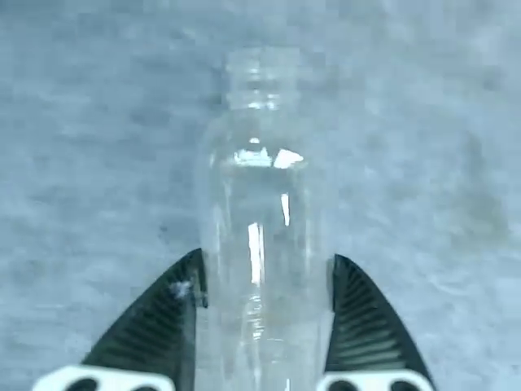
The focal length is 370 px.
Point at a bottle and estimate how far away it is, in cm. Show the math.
Position in the image: (259, 187)
Edge pixels: (200, 223), (319, 217)
Size in the image = √((319 - 200)² + (223 - 217)²) = 119 px
True size ≈ 4.2 cm
Depth = focal length · true size / size in the image = 370 · 4.2 / 119 = 13.1 cm
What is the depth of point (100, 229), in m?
0.14
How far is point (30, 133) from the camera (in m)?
0.12
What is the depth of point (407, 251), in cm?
13.9
